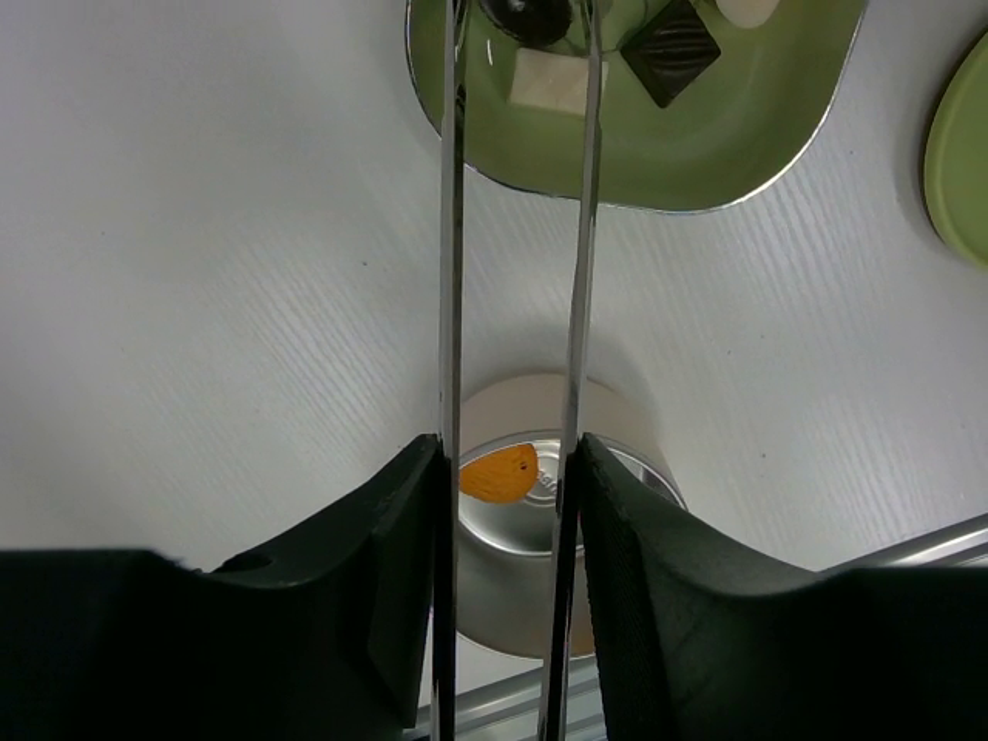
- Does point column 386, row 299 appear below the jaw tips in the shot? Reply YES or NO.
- NO.
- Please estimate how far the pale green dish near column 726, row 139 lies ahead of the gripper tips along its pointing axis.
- 131 millimeters.
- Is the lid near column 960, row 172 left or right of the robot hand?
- Right.
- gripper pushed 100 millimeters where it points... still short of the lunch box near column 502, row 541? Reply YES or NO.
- NO.
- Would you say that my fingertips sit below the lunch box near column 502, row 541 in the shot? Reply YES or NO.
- NO.
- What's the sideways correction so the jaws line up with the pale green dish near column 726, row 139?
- 82 millimeters to the right.
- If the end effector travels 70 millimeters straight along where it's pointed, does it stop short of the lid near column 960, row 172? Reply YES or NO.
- YES.
